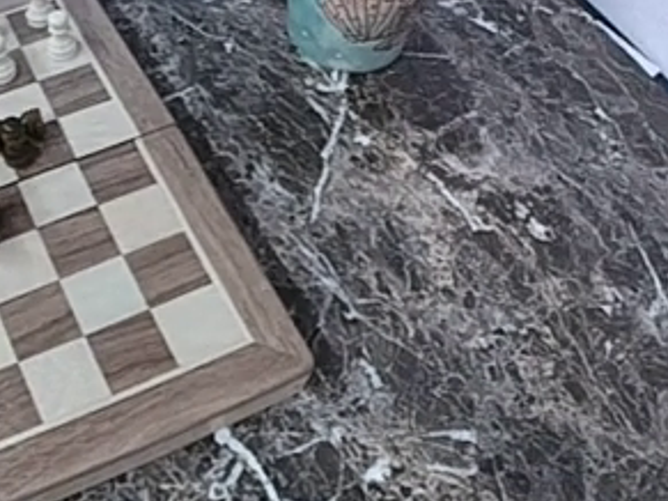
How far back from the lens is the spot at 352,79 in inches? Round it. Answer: 18 inches
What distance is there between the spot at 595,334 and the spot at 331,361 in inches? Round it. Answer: 6 inches
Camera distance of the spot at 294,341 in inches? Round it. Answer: 13 inches
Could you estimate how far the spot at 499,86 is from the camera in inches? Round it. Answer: 19 inches
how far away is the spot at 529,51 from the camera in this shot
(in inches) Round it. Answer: 20 inches
